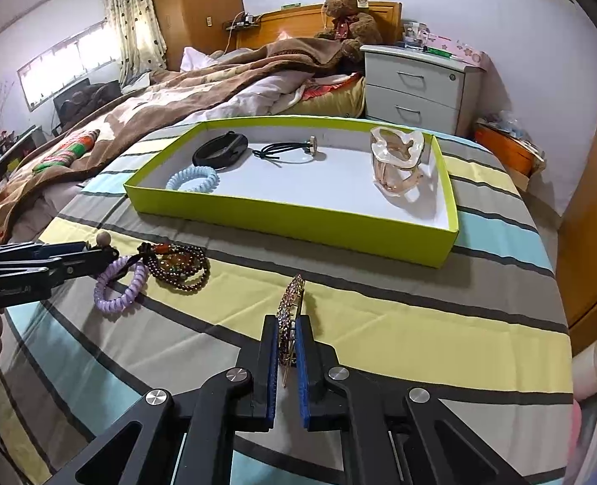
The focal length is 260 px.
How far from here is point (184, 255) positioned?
169 millimetres

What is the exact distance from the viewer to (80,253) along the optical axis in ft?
0.47

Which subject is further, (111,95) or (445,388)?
(111,95)

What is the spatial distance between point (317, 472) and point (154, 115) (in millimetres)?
858

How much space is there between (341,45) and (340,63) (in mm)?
88

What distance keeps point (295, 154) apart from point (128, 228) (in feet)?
0.60

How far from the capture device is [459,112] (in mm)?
677

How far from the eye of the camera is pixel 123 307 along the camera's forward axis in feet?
0.47

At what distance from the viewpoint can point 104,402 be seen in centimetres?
10.0

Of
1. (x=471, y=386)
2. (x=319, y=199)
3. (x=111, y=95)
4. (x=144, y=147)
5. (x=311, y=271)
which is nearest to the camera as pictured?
(x=471, y=386)

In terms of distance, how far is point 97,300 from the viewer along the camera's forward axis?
14.7 cm

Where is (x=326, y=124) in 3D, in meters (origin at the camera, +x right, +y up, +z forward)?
(0.031, 0.126, 0.257)

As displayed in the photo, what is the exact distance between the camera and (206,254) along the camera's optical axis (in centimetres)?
17.7

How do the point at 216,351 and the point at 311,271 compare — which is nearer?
the point at 216,351

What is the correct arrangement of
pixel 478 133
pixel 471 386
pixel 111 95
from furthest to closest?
pixel 111 95
pixel 478 133
pixel 471 386

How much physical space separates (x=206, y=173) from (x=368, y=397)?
239 mm

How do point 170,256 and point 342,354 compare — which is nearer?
point 342,354

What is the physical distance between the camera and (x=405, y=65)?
0.69 m

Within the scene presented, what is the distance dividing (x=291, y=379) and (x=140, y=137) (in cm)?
66.9

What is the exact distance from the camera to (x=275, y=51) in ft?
3.10

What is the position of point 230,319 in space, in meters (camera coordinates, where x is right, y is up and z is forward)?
(-0.039, -0.044, 0.140)

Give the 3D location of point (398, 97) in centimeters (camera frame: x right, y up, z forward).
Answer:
(37.1, 53.5, 80.0)

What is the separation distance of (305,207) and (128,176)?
0.911 ft
